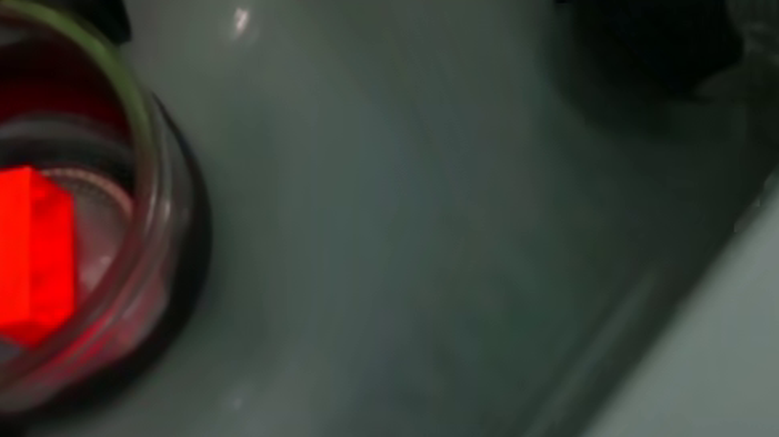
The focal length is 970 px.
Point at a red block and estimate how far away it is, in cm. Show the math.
Position in the image: (20, 218)
Edge pixels: (20, 168), (20, 341)
Apparent size = 341 - 168 = 173 px
Actual size ~ 3.3 cm
Distance = focal length * actual size / apparent size = 970 * 3.3 / 173 = 18.5 cm
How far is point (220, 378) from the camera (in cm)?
19.9
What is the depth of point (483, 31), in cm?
21.5
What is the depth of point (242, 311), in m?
0.20
